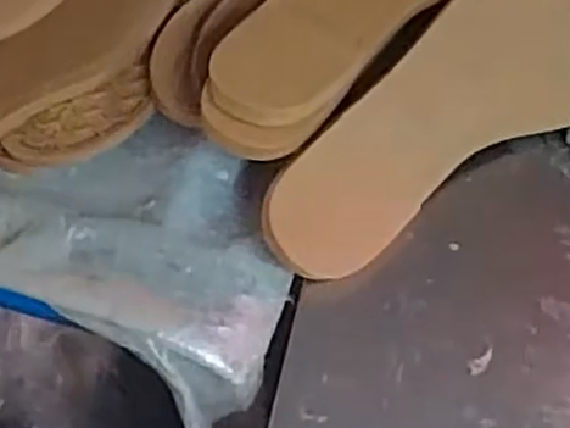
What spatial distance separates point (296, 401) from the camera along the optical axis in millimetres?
374

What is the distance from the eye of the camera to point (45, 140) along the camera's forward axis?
17.61 inches

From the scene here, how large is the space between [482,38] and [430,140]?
57mm

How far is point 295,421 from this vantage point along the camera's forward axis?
0.369 meters

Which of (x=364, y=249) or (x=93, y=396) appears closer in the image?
(x=364, y=249)

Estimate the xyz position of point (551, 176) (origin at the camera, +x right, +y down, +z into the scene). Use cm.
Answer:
(12.7, -2.0, 44.4)

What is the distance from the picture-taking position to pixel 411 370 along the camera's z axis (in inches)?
15.18

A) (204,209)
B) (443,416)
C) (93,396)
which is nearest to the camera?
(443,416)

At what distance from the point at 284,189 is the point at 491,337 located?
0.108 meters

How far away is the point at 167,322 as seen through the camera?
0.378 m

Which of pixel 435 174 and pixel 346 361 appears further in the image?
pixel 435 174

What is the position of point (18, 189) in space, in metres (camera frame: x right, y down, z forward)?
(-0.140, -0.012, 0.438)

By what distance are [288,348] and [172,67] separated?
0.528 ft

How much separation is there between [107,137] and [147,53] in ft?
0.179

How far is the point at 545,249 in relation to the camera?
1.372 ft

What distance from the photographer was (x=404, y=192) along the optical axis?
16.58 inches

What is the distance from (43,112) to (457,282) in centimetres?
22.8

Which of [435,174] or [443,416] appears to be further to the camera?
[435,174]

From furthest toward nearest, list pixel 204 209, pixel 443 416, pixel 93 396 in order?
pixel 93 396
pixel 204 209
pixel 443 416

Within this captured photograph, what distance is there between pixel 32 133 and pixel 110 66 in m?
0.058

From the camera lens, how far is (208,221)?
1.368 ft

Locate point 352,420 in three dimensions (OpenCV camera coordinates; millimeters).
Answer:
(26, 84, 372)

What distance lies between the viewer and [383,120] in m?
0.419
